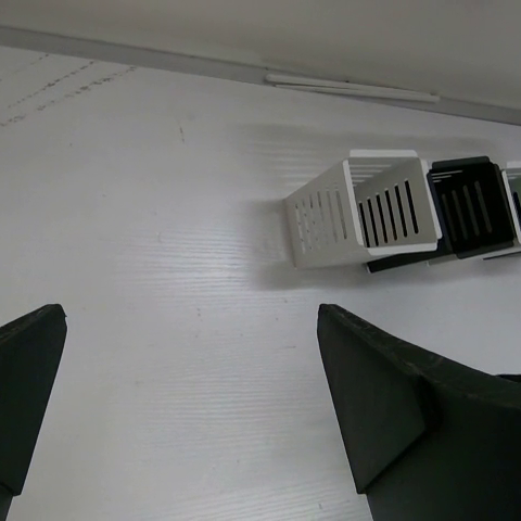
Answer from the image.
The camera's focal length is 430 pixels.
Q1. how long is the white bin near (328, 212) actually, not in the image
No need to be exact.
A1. I make the white bin near (328, 212) about 13 centimeters.

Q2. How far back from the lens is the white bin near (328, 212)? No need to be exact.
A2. The camera is 36 centimeters from the white bin near (328, 212).

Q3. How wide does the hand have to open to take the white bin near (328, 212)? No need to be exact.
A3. About 9 centimeters.

